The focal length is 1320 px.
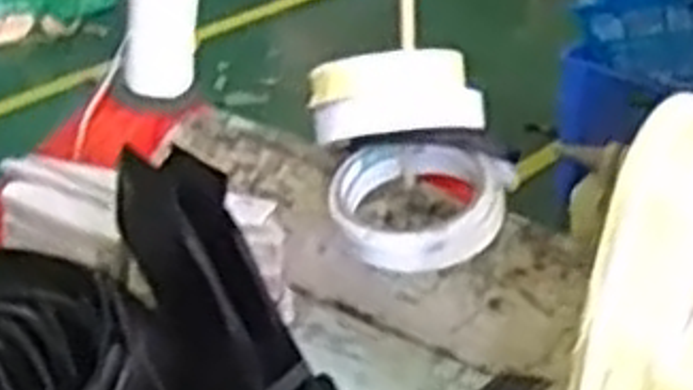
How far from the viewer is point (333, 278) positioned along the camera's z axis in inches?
31.98

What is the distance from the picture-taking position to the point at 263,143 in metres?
0.810

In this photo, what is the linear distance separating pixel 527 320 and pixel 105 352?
256 mm

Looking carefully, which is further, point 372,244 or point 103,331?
point 372,244

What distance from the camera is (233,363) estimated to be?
601mm

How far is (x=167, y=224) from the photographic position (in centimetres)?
65.2

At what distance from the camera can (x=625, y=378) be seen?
54.9 cm

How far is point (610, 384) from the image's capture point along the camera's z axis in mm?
554

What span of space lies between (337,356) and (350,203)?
0.088m

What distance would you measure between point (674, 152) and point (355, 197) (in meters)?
0.257

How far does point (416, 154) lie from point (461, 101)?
39 millimetres

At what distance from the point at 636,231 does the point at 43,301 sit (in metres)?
0.271

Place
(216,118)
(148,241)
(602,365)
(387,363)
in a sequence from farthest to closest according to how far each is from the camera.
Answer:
(216,118) > (387,363) > (148,241) > (602,365)

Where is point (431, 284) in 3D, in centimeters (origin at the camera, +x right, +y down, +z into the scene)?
(5.0, 5.2, 77.0)

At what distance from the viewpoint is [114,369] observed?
558 millimetres

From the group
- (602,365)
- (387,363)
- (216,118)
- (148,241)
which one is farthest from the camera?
(216,118)

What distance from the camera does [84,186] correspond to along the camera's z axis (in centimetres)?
79.3

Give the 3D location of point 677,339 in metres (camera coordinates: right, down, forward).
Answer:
(0.135, 0.059, 0.534)

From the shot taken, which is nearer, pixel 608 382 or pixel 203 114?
pixel 608 382

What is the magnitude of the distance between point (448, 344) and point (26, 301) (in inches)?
9.85

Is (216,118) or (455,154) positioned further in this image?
(216,118)

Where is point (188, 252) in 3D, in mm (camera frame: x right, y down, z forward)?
(-74, 27, 633)

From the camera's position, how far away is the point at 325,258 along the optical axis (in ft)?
2.663
